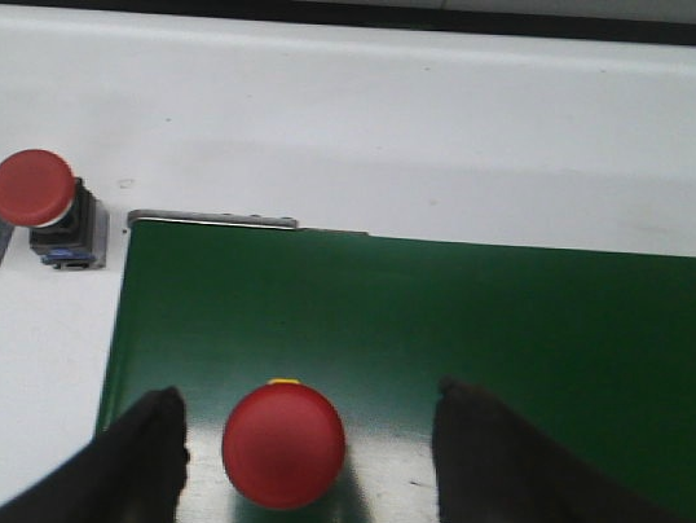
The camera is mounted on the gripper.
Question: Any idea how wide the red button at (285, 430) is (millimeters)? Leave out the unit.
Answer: 35

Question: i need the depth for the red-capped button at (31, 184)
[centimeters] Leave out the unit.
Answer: 29.5

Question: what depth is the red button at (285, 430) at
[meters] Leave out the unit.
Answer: 0.184

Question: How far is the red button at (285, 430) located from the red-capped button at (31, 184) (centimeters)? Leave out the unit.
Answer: 18.6

